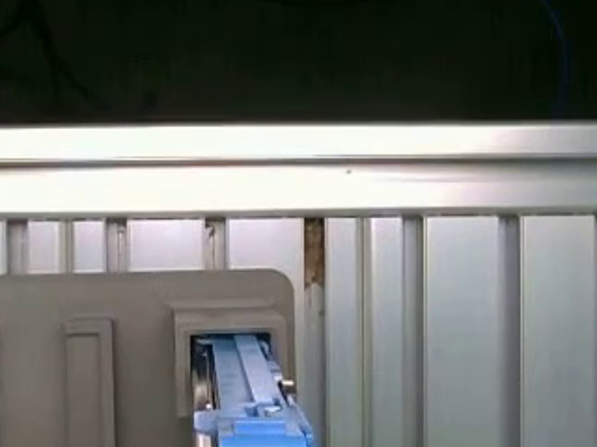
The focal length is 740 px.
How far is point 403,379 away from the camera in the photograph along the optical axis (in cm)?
30.9

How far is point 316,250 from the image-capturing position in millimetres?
307

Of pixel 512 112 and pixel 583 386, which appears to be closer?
pixel 583 386

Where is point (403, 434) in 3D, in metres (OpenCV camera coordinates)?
(0.042, 0.086, 0.309)

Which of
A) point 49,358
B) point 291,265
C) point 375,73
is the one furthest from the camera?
point 375,73

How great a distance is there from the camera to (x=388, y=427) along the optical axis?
0.308m

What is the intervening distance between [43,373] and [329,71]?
93.2 cm

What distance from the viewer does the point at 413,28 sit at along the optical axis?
1171 mm

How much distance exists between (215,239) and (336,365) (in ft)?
0.234

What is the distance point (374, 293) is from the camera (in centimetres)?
30.7

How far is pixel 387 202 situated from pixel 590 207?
0.084 metres

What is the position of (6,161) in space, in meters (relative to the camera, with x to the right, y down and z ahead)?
(-0.116, -0.025, 0.281)

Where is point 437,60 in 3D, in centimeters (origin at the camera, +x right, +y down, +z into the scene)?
(21.0, -25.1, 117.9)

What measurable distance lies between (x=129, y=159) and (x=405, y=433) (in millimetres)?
158

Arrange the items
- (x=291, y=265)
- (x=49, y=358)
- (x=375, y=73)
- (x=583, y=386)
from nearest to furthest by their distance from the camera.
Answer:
(x=49, y=358) < (x=291, y=265) < (x=583, y=386) < (x=375, y=73)

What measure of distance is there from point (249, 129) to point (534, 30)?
1.018 m

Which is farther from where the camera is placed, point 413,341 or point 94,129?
point 413,341

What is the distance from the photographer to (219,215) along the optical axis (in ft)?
0.972

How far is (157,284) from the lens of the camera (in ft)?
0.935

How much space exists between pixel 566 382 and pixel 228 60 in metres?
0.887

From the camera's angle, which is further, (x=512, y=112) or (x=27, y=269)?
(x=512, y=112)

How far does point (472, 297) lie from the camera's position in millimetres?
314

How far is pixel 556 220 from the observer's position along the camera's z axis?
1.047ft
